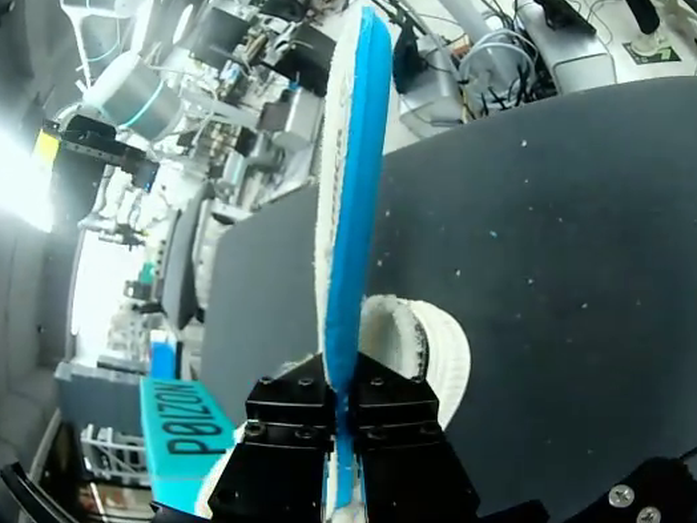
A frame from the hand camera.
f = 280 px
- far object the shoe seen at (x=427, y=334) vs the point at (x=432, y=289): point at (x=432, y=289)
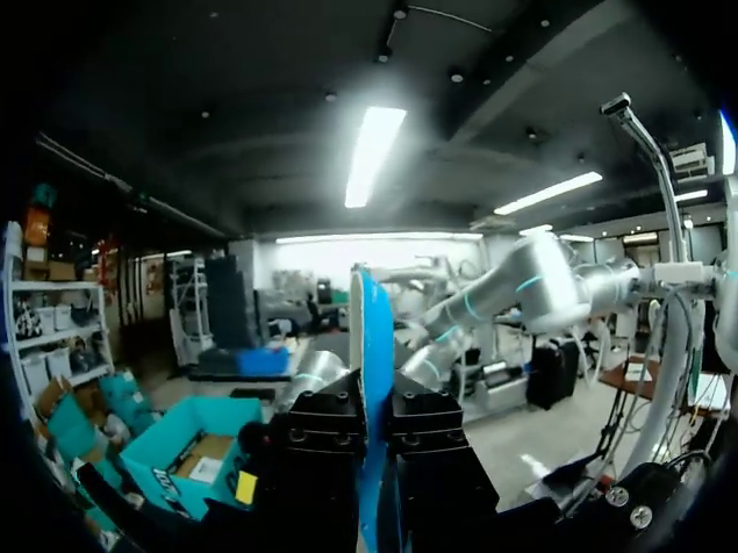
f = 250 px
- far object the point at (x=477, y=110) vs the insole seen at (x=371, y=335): point at (x=477, y=110)
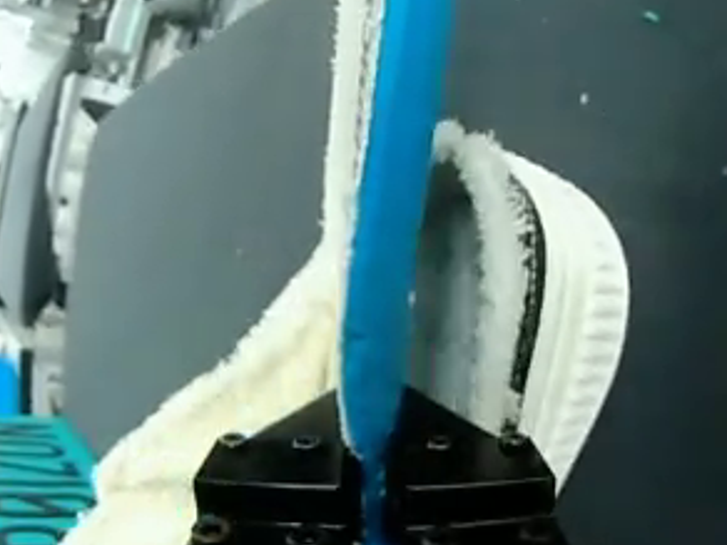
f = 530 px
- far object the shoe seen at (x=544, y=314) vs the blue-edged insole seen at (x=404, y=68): shoe
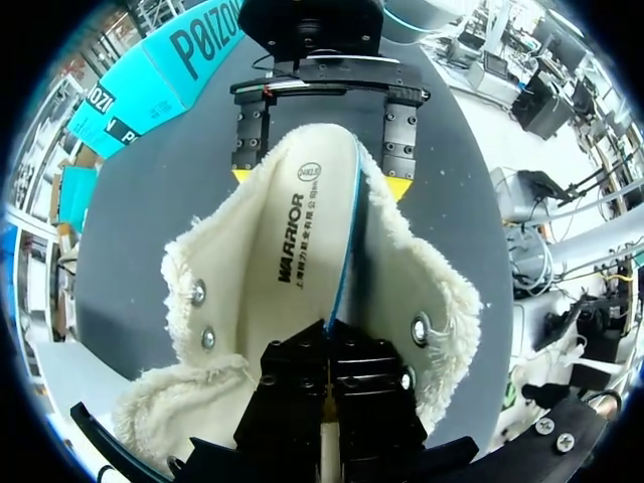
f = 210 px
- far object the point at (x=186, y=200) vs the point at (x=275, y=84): point at (x=186, y=200)
